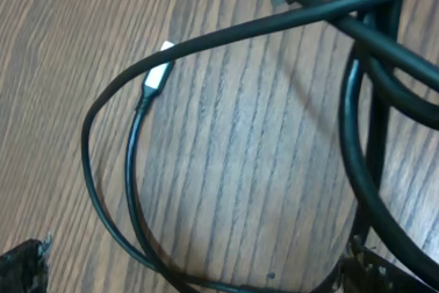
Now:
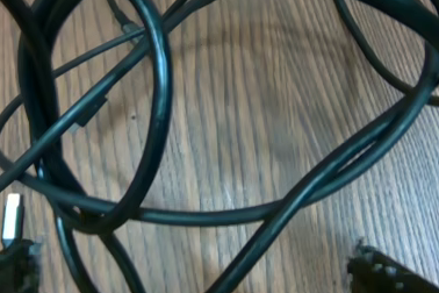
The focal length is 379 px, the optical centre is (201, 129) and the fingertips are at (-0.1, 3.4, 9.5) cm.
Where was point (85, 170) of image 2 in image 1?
[255, 51]
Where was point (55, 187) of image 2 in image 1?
[381, 35]
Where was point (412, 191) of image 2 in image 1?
out of view
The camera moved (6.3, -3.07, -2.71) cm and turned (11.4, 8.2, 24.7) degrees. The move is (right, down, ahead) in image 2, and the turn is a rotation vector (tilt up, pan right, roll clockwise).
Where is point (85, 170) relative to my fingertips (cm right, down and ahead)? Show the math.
Match in image 1: (255, 51)
Lens distortion: small
Without the rotation = (255, 51) rotated by (-11.4, -8.2, -24.7) degrees = (181, 122)
Shift in x = 181 - 85 = 96 px
Pixels from centre = 181 - 201 = -20 px
Depth = (focal length * move right - pixels from centre * move ahead) / shift = (379 * 6.3 - (-20) * (-2.71)) / 96 = (2387.7 - 54.2) / 96 = 2333.5 / 96 = 24.3 cm
Right of the camera = (x - centre x) * depth / focal length = (85 - 201) * 24.3 / 379 = -7.4 cm
Down from the camera = (y - centre y) * depth / focal length = (170 - 129) * 24.3 / 379 = 2.6 cm
Offset = (right, down, depth) - fingertips = (-7.4, 2.6, 24.3) - (-0.1, 3.4, 9.5) = (-7.3, -0.8, 14.8) cm
Between the fingers? no
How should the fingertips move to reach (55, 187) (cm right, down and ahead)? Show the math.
Match in image 1: (381, 35)
Lens distortion: small
Without the rotation = (381, 35) rotated by (-11.4, -8.2, -24.7) degrees = (279, 64)
Shift in x = 279 - 55 = 224 px
Pixels from centre = 279 - 201 = 78 px
Depth = (focal length * move right - pixels from centre * move ahead) / shift = (379 * 6.3 - 78 * (-2.71)) / 224 = (2387.7 - (-211.38)) / 224 = 2599.08 / 224 = 11.6 cm
Right of the camera = (x - centre x) * depth / focal length = (55 - 201) * 11.6 / 379 = -4.5 cm
Down from the camera = (y - centre y) * depth / focal length = (187 - 129) * 11.6 / 379 = 1.8 cm
Offset = (right, down, depth) - fingertips = (-4.5, 1.8, 11.6) - (-0.1, 3.4, 9.5) = (-4.4, -1.6, 2.1) cm
Between the fingers? no
